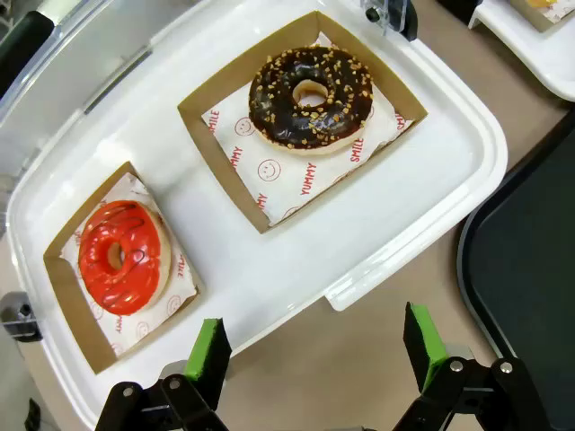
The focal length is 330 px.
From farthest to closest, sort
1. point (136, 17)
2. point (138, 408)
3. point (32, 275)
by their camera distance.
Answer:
point (32, 275) → point (136, 17) → point (138, 408)

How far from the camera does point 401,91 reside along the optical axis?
0.22m

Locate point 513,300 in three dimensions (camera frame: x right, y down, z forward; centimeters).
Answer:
(17.1, 6.0, 19.9)

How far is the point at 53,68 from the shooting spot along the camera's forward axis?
22.0 cm

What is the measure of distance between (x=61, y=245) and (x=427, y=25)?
0.41 meters

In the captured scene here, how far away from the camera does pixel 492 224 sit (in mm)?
210

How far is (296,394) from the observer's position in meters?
0.22

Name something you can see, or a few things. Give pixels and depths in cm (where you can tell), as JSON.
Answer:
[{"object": "raised clear lid", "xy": [395, 216]}, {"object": "red-glazed ring donut", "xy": [122, 257]}, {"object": "shallow brown cardboard tray", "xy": [210, 148], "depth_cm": 24.5}]

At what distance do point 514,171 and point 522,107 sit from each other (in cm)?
6.3

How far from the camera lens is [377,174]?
0.750 feet

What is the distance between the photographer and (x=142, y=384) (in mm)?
243

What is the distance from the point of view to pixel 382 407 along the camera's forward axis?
0.21m

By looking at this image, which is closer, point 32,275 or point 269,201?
point 269,201

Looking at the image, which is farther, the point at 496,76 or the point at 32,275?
the point at 32,275

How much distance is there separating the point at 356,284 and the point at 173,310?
0.14 meters

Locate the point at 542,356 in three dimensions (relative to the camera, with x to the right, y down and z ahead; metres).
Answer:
(0.204, 0.110, 0.186)

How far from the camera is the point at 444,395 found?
71 millimetres

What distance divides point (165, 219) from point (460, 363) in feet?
0.73
